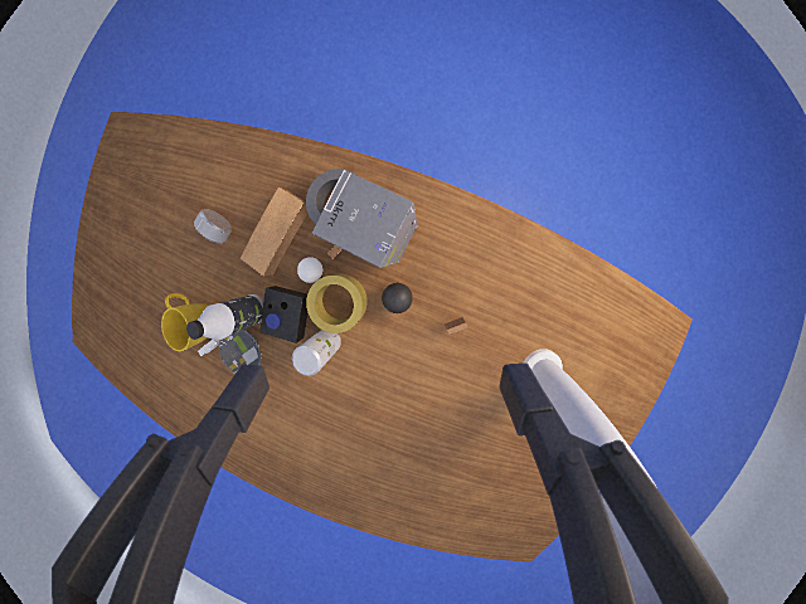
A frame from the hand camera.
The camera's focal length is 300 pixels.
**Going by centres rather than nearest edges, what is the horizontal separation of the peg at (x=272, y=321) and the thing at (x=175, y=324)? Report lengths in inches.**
9

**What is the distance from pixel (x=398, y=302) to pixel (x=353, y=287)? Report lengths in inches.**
3

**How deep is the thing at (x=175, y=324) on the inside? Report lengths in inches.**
4

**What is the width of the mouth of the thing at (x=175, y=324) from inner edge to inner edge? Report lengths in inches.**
3

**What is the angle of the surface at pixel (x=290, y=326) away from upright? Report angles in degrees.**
90

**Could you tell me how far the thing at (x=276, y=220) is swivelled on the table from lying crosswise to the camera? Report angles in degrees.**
57

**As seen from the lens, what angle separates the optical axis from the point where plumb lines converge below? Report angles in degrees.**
9

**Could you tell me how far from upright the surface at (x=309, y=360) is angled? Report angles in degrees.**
89

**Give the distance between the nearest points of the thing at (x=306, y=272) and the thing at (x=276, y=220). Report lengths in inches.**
2

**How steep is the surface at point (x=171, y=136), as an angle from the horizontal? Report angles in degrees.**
0

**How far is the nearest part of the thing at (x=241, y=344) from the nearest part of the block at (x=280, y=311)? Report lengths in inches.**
1

